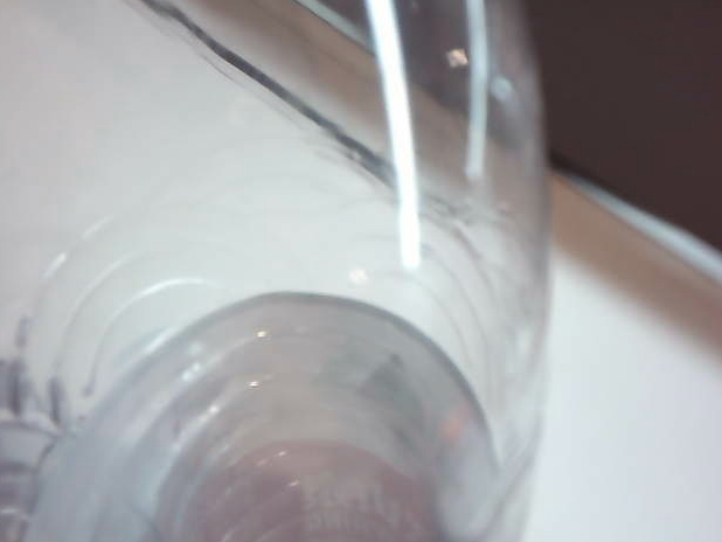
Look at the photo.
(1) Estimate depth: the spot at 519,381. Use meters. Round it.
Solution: ~0.32 m
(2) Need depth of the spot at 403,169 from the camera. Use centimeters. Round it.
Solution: ~41 cm
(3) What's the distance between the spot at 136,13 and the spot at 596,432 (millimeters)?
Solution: ~435 mm
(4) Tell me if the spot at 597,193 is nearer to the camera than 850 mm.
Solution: Yes
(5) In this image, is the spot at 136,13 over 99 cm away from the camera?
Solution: No
